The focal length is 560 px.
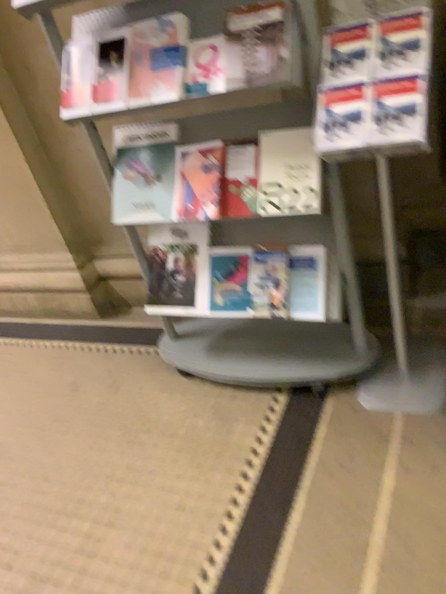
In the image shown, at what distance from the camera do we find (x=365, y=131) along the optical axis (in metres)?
1.13

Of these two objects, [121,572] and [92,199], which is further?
[92,199]

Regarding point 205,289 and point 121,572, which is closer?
point 121,572

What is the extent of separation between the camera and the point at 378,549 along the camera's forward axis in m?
1.27

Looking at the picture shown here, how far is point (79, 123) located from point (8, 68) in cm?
35

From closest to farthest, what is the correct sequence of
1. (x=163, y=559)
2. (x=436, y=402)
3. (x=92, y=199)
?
1. (x=163, y=559)
2. (x=436, y=402)
3. (x=92, y=199)

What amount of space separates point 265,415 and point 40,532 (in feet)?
2.36

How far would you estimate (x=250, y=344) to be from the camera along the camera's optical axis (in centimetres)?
191

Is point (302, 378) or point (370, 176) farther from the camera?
point (302, 378)

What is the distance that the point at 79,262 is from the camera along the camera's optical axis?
2.34 meters

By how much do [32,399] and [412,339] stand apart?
1.38 m

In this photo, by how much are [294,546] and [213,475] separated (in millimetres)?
323

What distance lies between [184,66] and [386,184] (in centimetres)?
55

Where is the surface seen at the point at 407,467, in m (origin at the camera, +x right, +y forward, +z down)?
(0.47, 1.43, 0.43)

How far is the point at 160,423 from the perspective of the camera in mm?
1797

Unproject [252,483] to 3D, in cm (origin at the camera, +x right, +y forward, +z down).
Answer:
(8, 150, 50)

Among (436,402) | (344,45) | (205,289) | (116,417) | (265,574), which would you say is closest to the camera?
(344,45)

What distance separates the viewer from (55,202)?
7.35ft

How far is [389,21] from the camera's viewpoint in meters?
1.19

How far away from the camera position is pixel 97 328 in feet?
7.79

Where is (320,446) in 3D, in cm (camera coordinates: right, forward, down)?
(27, 155, 41)

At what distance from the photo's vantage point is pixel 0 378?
7.45ft

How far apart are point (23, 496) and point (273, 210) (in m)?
1.14
